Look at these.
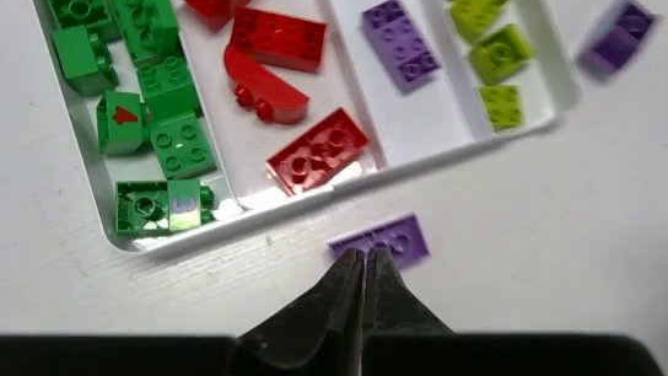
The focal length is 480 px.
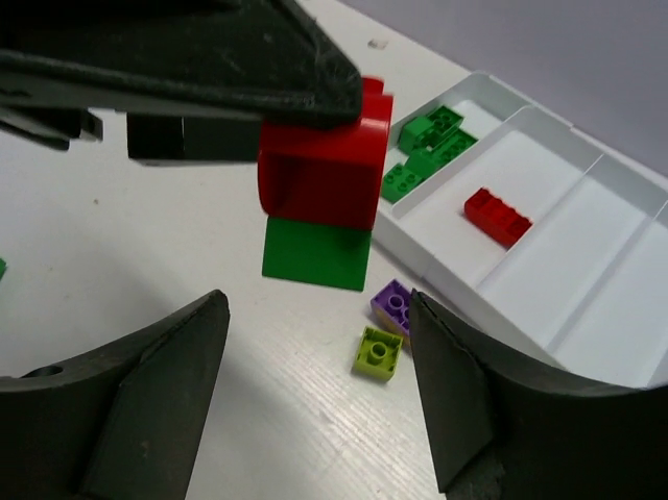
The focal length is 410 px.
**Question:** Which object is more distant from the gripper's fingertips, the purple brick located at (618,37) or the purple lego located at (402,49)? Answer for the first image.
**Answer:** The purple brick.

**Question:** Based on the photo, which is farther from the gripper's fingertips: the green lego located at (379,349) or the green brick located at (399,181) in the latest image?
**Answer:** The green brick.

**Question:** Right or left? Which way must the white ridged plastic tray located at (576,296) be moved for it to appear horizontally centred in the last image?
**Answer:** Left.

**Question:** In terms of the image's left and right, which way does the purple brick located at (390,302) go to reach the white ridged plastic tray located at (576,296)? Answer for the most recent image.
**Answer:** Right.

